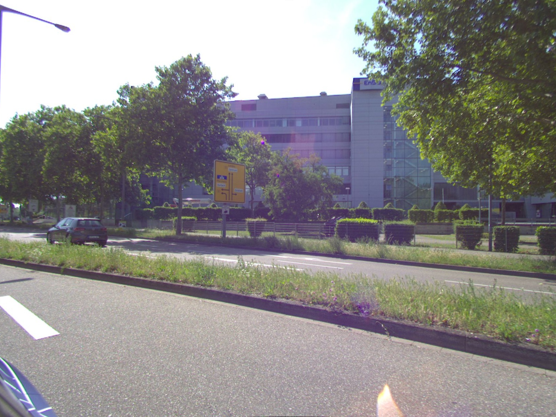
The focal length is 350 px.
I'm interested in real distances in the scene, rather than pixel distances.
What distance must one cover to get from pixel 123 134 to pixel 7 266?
59.3 ft

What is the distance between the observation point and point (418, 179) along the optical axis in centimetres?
7190

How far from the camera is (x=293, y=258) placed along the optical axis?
46.4ft

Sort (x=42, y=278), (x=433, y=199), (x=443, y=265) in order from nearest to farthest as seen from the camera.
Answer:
(x=42, y=278) → (x=443, y=265) → (x=433, y=199)

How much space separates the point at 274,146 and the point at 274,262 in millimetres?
67754

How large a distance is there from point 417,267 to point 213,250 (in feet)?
34.4

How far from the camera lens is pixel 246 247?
18.7 meters

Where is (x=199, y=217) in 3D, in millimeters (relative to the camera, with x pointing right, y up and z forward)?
(-10694, -1124, 48028)

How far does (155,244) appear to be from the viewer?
2207cm

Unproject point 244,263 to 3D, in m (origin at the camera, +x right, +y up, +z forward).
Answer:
(-1.14, -1.84, 12.05)

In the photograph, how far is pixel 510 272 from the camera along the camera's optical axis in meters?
10.2

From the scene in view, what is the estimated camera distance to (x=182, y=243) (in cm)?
2276

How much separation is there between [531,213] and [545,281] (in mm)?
75991

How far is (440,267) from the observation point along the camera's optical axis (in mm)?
11592

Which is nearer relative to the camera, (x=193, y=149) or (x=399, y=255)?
(x=399, y=255)

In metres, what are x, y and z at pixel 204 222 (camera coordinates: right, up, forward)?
(-10.12, -1.87, 48.22)

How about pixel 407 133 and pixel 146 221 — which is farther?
pixel 146 221

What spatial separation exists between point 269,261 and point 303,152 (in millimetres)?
66523

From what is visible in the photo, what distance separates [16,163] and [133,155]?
1261 inches

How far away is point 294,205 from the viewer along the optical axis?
38.3 meters

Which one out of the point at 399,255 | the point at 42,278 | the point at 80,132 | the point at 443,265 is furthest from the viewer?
the point at 80,132

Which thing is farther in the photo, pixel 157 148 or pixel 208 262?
pixel 157 148

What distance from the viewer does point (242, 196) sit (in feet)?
78.3
